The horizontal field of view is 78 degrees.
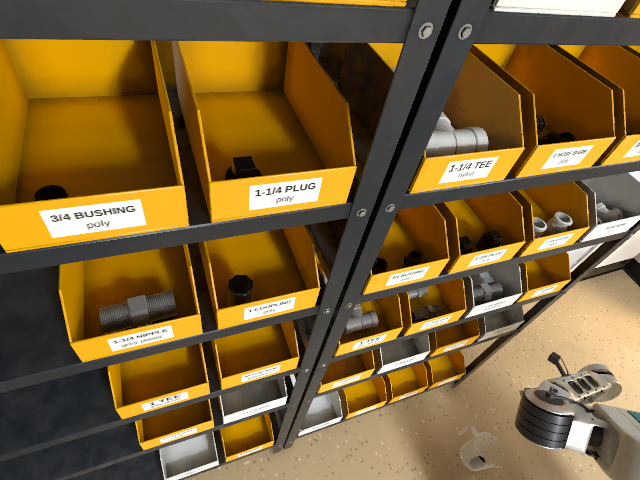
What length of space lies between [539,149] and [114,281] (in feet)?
2.29

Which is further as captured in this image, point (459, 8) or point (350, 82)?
point (350, 82)

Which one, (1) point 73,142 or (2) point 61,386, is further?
(2) point 61,386

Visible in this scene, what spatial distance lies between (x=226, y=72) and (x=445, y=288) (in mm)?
788

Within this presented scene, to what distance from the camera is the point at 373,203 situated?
1.693 feet

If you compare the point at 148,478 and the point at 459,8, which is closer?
the point at 459,8

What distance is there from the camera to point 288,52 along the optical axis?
59.9 centimetres

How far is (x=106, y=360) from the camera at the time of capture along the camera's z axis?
0.58 m

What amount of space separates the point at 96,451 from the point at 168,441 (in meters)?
0.16

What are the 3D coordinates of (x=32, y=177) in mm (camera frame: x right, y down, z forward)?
(-322, -70, 440)

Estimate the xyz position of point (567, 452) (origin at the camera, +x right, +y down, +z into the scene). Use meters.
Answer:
(1.076, 0.924, 1.705)

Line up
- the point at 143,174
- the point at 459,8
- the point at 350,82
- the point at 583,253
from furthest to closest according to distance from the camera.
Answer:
the point at 583,253, the point at 350,82, the point at 143,174, the point at 459,8

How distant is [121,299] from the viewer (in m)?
0.64

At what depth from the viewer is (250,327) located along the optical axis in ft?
2.19

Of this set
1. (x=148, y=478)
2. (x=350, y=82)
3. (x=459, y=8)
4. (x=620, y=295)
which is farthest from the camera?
(x=620, y=295)

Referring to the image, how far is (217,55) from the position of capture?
57.1cm

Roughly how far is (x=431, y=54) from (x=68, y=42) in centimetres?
44.5

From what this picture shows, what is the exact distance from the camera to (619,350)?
210.8 centimetres

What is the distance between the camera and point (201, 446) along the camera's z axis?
1.38m

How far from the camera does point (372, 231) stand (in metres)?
0.57

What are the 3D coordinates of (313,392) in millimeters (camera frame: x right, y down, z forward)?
(-18, 419, 1077)

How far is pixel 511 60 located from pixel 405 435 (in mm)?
1456

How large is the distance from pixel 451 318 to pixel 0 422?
1.00 metres
